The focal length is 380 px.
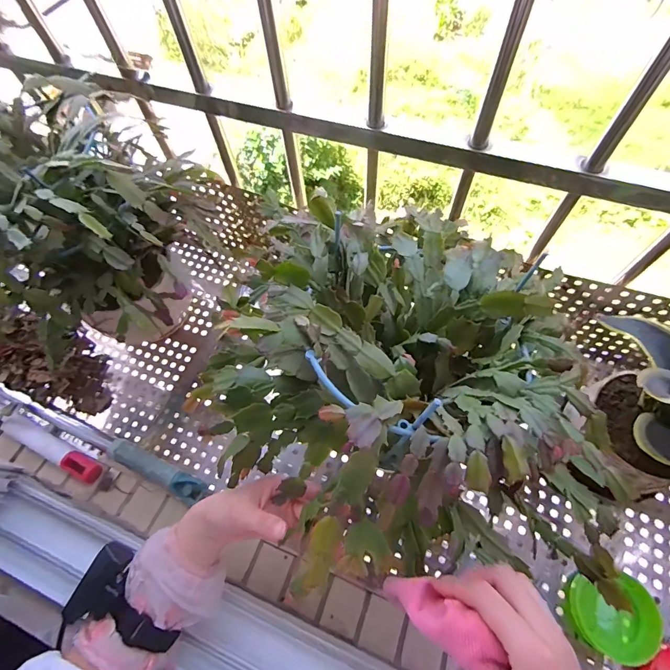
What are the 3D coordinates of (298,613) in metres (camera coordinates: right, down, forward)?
(-0.045, 0.347, 0.467)

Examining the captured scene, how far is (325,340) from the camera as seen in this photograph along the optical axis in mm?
311

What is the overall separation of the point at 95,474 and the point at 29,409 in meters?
0.152

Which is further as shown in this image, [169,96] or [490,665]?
[169,96]

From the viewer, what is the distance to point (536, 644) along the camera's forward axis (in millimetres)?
235

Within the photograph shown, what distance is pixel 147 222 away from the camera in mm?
512

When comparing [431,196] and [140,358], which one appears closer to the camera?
[431,196]

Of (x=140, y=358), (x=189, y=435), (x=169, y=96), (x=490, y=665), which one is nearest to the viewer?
(x=490, y=665)

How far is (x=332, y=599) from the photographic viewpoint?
46.5cm

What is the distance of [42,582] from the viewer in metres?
0.518

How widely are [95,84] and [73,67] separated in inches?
4.04

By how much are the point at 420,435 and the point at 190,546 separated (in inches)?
11.50

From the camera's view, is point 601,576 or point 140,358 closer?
point 601,576

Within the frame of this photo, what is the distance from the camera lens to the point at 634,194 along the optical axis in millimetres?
478

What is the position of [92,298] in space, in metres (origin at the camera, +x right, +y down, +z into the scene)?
(-0.294, -0.045, 0.455)

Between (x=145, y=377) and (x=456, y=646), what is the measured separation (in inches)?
22.40

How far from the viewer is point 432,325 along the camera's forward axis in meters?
0.353

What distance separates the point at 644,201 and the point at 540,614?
48.6 cm

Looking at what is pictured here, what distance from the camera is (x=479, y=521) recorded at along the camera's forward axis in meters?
0.329

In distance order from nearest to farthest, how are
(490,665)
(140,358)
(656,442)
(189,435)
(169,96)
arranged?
(490,665) < (656,442) < (169,96) < (189,435) < (140,358)

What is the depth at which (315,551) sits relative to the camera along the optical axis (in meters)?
0.270

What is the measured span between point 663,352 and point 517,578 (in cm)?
28.3

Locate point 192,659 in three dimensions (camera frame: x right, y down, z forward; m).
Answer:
(-0.155, 0.353, 0.407)
